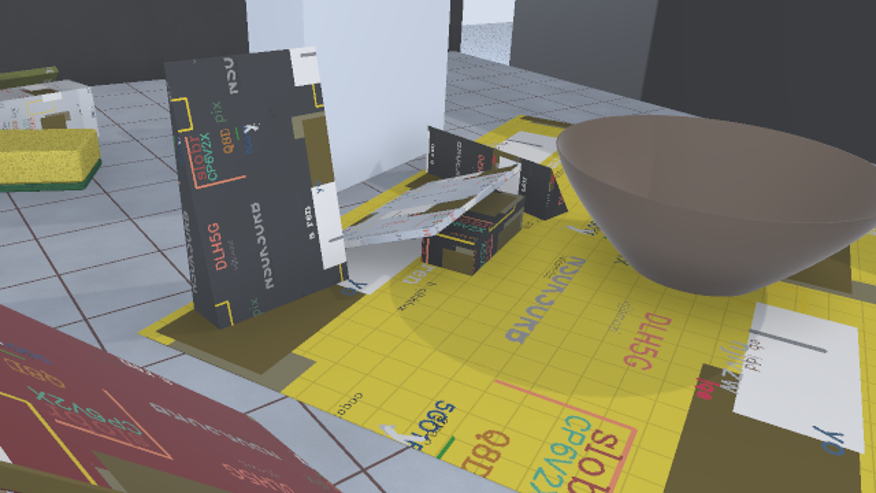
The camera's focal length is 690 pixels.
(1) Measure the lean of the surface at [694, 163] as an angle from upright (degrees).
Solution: 36
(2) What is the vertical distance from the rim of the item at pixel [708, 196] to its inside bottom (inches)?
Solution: 2.7
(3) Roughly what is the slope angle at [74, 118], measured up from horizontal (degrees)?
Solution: 90
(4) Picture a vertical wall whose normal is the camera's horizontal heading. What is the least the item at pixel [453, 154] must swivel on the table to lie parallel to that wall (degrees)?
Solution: 47
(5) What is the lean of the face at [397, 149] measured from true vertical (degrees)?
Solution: 0
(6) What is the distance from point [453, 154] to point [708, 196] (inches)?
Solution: 7.9
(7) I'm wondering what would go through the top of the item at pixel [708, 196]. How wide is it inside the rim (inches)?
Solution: 7.8
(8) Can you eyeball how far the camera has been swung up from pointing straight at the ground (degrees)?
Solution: 64
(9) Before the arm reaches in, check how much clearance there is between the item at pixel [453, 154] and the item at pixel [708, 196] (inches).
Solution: 0.9
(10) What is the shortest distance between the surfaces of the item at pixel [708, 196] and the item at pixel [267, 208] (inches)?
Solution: 5.4
